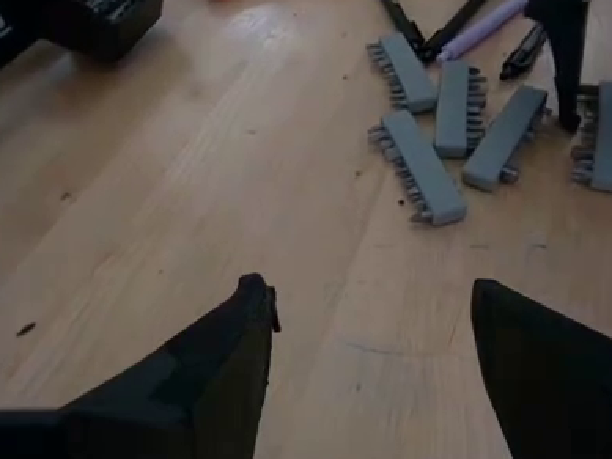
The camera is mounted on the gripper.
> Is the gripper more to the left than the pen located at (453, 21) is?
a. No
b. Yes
b
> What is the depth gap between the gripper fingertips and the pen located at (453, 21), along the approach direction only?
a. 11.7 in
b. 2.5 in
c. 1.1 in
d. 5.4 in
a
